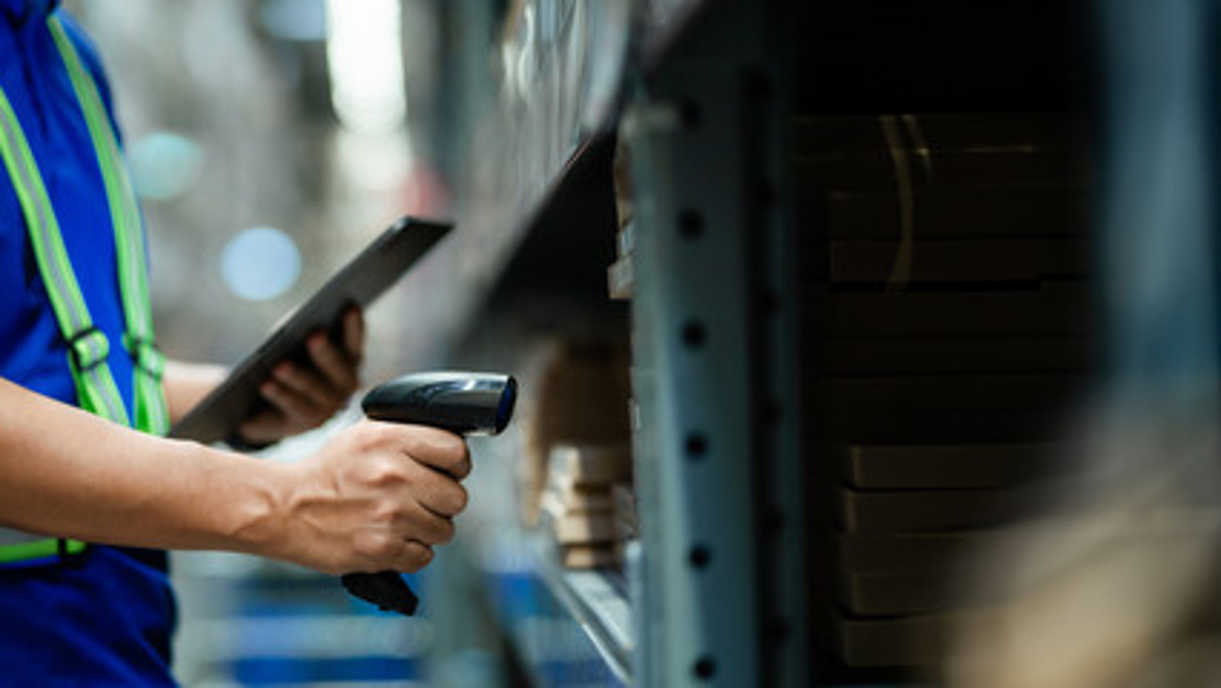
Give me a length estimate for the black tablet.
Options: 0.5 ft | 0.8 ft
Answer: 0.8 ft
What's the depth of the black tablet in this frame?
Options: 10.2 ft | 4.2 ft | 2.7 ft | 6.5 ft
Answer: 4.2 ft
